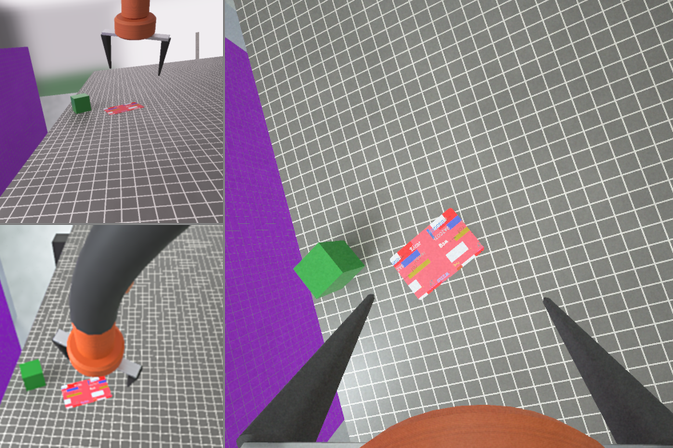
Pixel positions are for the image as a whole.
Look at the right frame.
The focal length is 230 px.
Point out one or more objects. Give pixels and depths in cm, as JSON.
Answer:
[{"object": "cube", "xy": [328, 267], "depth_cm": 21.5}, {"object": "card", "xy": [436, 253], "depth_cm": 23.4}]

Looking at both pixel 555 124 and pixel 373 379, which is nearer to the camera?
pixel 555 124

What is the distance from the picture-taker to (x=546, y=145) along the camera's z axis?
21.6 centimetres

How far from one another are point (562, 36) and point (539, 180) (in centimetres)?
13.5

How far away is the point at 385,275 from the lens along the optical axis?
0.803ft

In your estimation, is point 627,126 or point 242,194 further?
point 242,194

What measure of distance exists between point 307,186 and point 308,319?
556 millimetres

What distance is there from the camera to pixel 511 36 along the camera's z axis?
8.80 inches

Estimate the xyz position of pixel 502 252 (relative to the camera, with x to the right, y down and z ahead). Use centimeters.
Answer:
(5.1, 2.7, 22.2)

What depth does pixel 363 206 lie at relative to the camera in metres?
0.25

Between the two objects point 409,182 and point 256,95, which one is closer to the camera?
point 409,182

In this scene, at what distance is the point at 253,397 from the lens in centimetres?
47.7

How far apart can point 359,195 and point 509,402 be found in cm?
25.7

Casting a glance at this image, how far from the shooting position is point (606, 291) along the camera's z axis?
0.20 meters

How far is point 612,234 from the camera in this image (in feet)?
0.67

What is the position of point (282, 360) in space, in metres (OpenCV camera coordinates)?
(-0.402, 0.328, 0.555)

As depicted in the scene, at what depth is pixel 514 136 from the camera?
0.22m

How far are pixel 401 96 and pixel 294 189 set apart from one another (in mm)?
162
